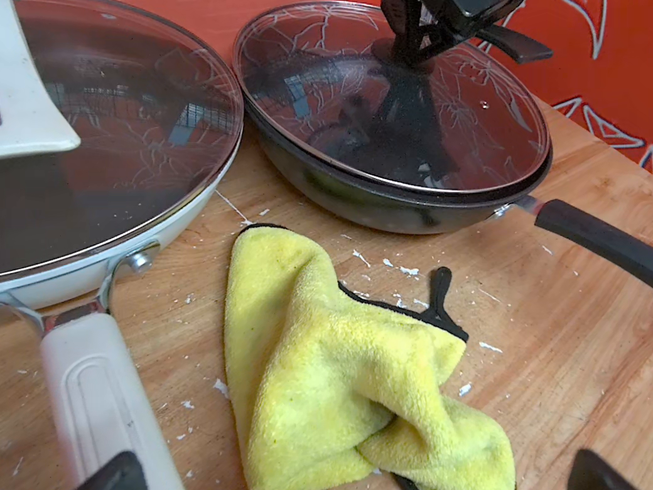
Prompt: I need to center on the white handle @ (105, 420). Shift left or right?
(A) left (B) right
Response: A

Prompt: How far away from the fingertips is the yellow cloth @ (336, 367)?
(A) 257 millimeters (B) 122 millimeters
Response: B

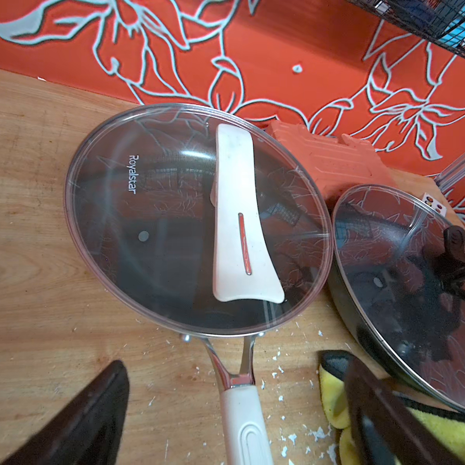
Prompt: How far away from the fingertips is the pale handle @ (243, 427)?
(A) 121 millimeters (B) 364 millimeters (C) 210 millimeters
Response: A

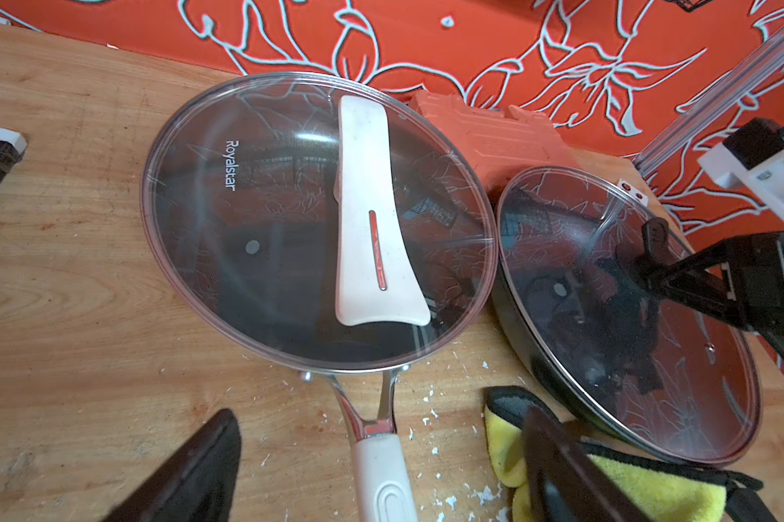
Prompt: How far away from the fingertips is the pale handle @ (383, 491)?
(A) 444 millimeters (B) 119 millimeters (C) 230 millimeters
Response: B

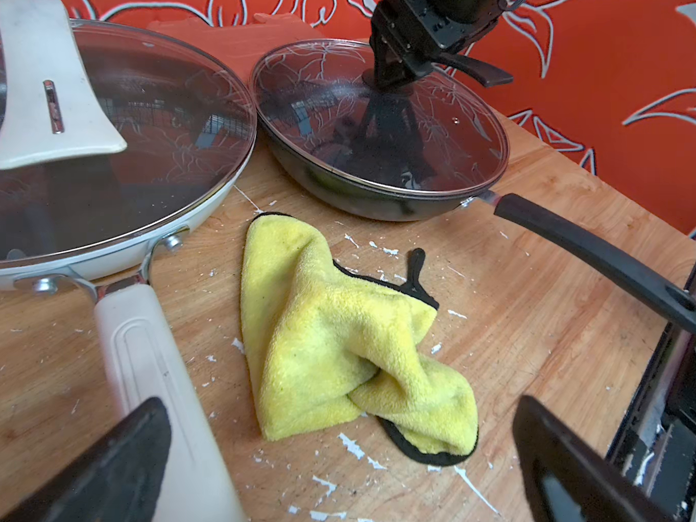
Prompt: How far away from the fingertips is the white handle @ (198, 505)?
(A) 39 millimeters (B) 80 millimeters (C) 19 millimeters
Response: B

